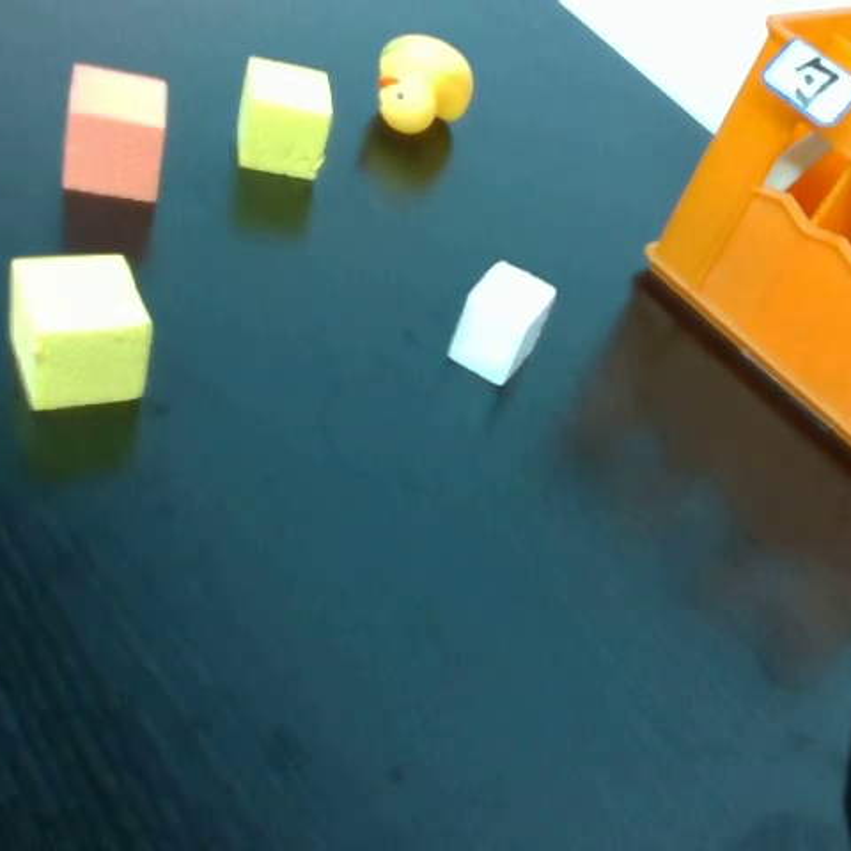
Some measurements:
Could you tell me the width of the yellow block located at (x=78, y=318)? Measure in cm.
Maybe 5 cm.
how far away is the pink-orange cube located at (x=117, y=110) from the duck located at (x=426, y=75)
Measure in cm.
I get 17 cm.
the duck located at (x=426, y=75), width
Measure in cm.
About 5 cm.
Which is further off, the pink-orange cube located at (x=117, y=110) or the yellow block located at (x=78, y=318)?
The pink-orange cube is further away.
